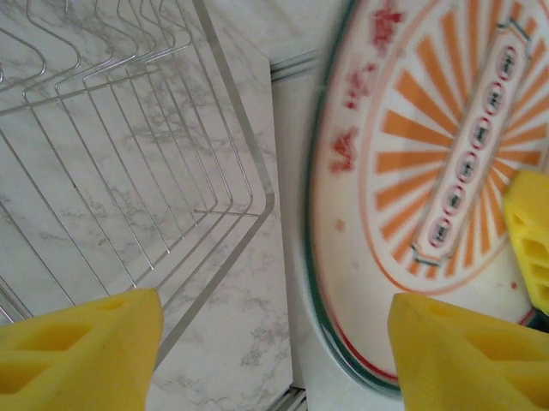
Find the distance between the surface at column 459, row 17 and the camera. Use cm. Maybe 10.2 centimeters.
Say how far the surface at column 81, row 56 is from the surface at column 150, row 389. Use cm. It's about 37.7 centimeters.
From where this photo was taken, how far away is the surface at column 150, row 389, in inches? 15.1 inches or so.
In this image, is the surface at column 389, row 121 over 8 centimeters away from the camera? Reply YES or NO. YES
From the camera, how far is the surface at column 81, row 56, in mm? Maybe 353 millimeters.
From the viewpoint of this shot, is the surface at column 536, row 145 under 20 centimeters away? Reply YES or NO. YES
